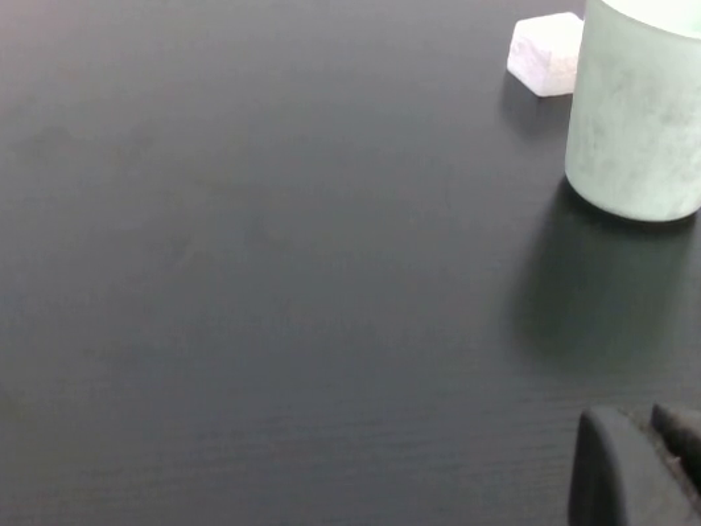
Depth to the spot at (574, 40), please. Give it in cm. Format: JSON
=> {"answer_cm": 40.5}
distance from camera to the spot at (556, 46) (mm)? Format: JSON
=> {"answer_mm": 401}
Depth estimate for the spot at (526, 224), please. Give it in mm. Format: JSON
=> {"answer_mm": 327}
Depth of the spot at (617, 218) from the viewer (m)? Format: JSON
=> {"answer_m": 0.335}
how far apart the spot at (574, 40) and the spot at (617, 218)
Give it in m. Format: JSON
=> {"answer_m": 0.117}
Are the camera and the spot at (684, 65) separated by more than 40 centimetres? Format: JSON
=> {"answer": false}
